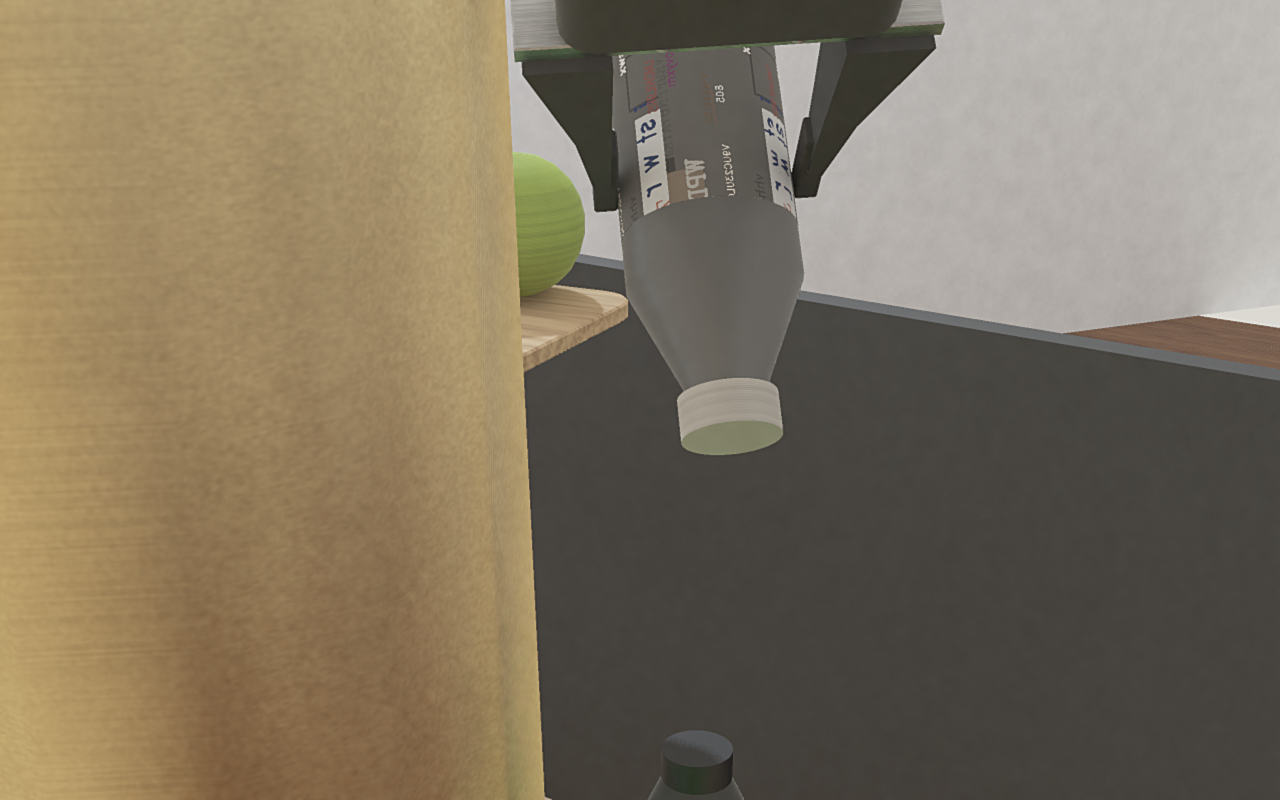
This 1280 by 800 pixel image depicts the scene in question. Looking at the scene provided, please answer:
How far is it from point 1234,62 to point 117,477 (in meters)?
4.925

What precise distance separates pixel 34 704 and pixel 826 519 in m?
0.832

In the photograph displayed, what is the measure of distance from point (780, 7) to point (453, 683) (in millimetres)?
244

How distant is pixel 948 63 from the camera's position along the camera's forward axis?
4271 millimetres

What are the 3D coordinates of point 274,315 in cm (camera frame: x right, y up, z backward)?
(-3.5, 0.8, -15.6)

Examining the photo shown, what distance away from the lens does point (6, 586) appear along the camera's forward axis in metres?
0.160

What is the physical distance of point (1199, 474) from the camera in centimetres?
83.1

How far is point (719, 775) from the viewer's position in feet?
2.185

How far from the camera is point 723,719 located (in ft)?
3.499

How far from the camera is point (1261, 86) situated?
471.7cm

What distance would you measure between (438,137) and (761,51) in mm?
350

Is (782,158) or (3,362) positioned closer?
(3,362)

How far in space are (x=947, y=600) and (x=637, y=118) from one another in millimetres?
525

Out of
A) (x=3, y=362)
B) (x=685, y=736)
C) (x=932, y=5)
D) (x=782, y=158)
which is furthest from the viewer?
(x=685, y=736)

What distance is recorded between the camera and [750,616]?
1031mm

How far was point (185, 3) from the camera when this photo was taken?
5.60 inches

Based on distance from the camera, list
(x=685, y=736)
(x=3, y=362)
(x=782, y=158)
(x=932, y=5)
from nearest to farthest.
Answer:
(x=3, y=362), (x=932, y=5), (x=782, y=158), (x=685, y=736)

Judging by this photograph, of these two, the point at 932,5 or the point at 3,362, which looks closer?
the point at 3,362

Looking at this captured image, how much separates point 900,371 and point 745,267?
0.469 metres

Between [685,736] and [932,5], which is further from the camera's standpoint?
[685,736]

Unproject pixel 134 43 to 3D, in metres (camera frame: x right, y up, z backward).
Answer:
(-0.044, 0.031, -0.141)

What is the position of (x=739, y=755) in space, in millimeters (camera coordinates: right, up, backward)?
(65, -234, -1066)

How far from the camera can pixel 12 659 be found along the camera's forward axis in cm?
16.3
